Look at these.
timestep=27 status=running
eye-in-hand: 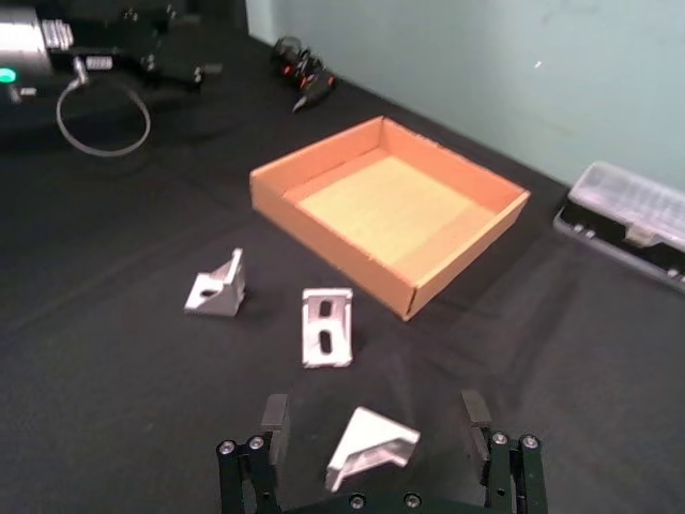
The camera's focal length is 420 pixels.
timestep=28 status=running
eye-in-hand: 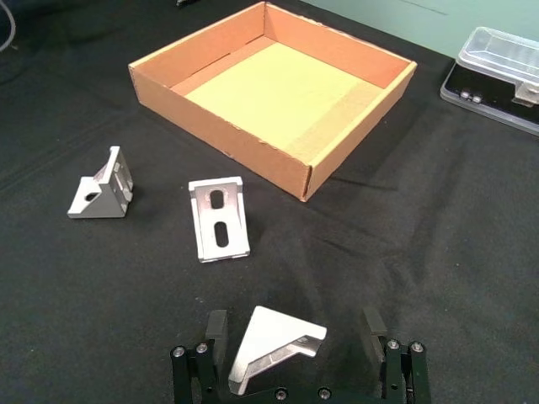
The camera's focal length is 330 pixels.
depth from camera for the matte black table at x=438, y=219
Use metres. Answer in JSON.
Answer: {"value_m": 0.267}
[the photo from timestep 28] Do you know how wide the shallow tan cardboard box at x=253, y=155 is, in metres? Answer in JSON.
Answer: {"value_m": 0.206}
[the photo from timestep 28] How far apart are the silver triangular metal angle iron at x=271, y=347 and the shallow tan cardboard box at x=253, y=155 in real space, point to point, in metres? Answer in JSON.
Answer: {"value_m": 0.152}
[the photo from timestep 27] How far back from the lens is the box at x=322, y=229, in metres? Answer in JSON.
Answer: {"value_m": 0.366}
